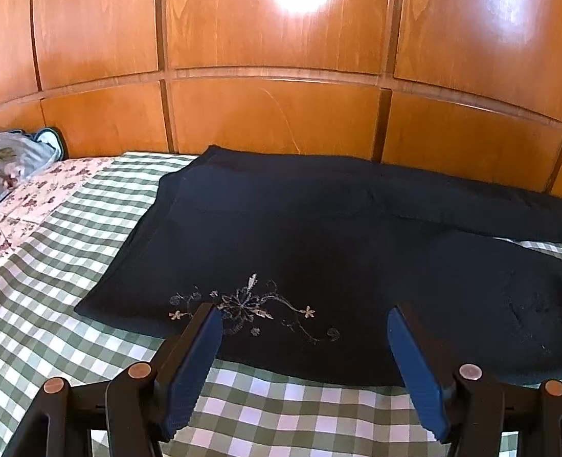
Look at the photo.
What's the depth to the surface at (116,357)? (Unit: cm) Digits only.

23.4

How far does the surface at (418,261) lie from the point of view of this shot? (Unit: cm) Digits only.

30.9

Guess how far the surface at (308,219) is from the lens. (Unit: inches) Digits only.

14.3

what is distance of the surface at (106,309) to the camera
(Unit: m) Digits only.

0.268

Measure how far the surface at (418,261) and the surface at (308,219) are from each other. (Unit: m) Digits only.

0.134

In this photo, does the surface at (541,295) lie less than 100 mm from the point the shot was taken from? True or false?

false

